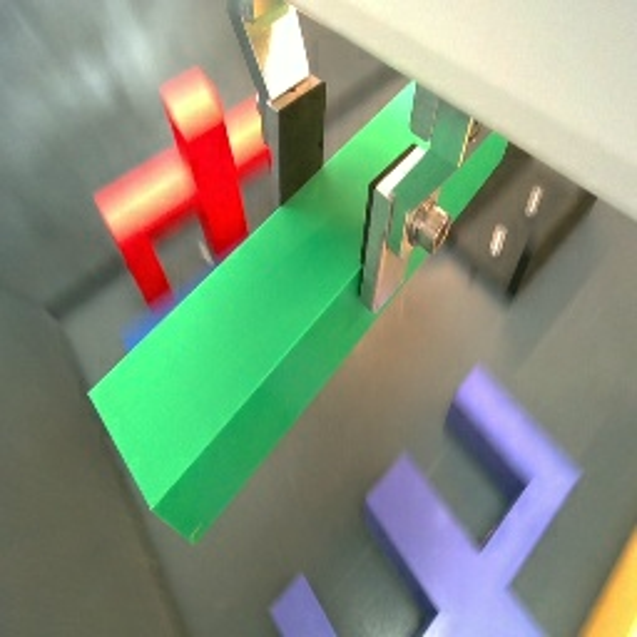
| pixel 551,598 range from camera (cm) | 20.9 |
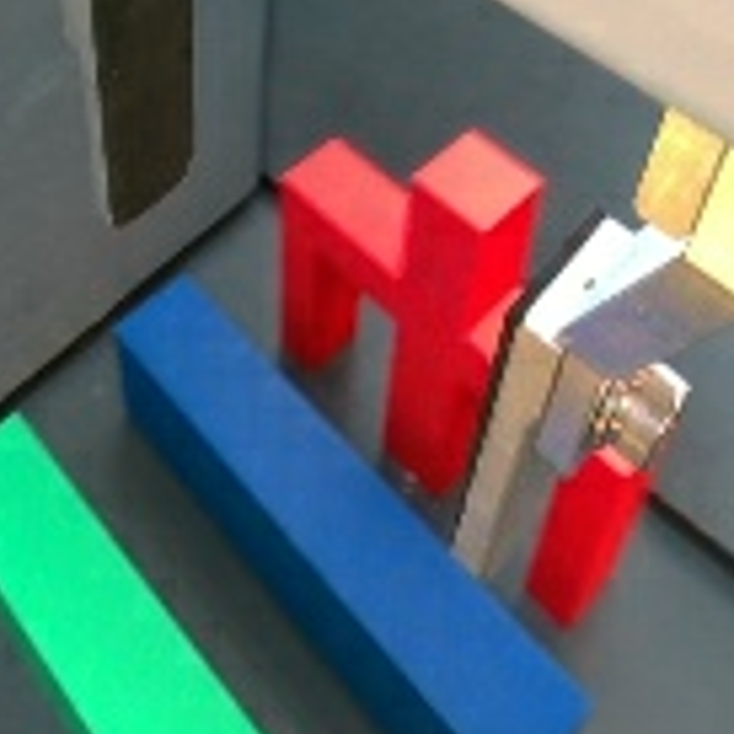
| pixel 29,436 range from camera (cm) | 29.3 |
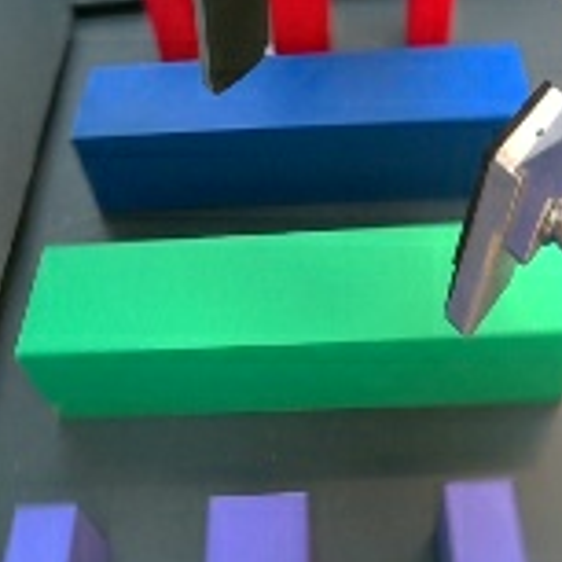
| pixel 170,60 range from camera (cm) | 31.4 |
